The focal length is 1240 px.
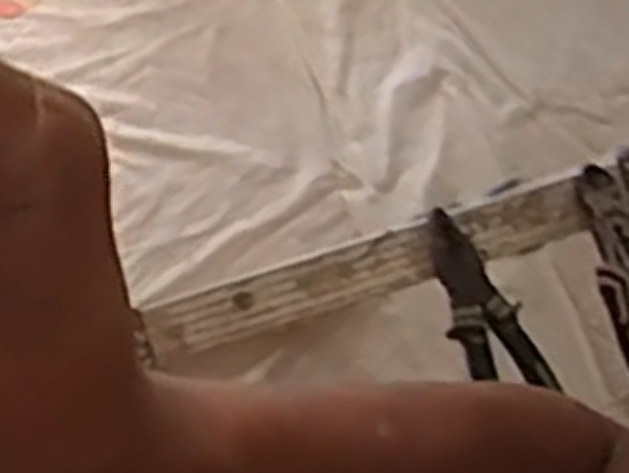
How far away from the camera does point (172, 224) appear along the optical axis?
247.7 cm

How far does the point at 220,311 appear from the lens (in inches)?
30.28

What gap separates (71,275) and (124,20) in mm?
2416

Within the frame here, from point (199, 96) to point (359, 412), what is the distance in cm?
226.7

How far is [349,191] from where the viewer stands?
251.6 cm

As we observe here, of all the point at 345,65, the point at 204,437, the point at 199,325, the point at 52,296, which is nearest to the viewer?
the point at 52,296

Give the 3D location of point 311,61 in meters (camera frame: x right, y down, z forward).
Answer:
(-0.007, -0.376, 2.691)

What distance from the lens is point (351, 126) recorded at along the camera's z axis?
2619 millimetres

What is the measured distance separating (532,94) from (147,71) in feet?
2.69

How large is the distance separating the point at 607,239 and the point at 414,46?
188.2 centimetres

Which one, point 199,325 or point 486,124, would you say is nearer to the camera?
point 199,325

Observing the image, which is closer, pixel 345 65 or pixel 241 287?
pixel 241 287

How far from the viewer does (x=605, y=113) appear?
2.72 metres

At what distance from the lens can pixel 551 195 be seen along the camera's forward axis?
81.1 centimetres

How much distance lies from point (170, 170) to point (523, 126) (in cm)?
75.1

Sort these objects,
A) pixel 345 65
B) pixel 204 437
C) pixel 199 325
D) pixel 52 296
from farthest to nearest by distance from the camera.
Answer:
pixel 345 65, pixel 199 325, pixel 204 437, pixel 52 296

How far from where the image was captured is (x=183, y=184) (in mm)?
2472

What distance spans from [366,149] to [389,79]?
0.15 m

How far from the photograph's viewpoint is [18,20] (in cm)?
261.2

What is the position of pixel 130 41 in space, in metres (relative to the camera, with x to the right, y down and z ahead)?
(-0.385, -0.409, 2.593)

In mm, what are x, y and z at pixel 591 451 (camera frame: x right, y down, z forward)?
(96, 75, 434)

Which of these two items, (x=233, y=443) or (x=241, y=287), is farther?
(x=241, y=287)

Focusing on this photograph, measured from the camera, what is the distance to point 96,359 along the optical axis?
25.4cm
